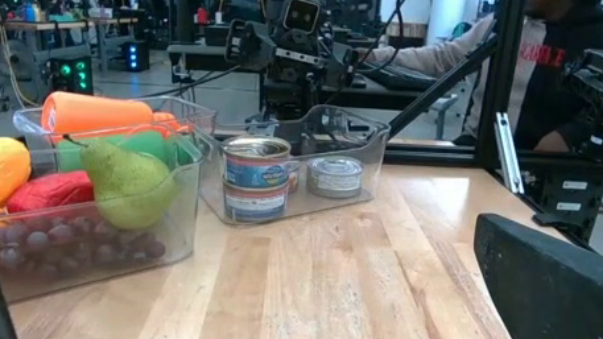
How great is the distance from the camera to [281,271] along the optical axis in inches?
17.21

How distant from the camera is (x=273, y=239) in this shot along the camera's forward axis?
0.494m

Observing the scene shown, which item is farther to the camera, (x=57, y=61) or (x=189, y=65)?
(x=57, y=61)

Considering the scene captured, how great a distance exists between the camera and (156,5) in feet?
15.789

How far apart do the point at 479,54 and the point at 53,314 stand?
763 mm

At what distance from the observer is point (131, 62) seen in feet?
15.960

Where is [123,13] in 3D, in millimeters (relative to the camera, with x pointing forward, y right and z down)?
(4776, -2002, -1752)

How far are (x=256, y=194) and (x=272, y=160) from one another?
4.6 centimetres

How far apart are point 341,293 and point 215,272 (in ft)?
0.406

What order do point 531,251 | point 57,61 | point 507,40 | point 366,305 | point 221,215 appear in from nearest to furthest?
point 531,251 → point 366,305 → point 221,215 → point 507,40 → point 57,61

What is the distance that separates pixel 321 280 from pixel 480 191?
0.360m

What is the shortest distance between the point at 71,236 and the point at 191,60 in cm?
87.2

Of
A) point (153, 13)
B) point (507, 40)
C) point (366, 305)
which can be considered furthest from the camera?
point (153, 13)

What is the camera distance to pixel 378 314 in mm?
380

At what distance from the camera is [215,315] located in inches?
14.48

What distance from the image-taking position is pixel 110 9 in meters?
4.623

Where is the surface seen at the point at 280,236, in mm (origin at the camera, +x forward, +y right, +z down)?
(501, -24, 78)

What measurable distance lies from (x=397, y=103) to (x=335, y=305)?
2.744 feet

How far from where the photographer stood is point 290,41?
58.6cm

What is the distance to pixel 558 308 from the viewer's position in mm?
76

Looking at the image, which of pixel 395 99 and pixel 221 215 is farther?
pixel 395 99

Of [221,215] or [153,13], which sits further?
[153,13]

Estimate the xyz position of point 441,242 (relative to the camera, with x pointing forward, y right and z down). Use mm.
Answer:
(506, 166, 86)
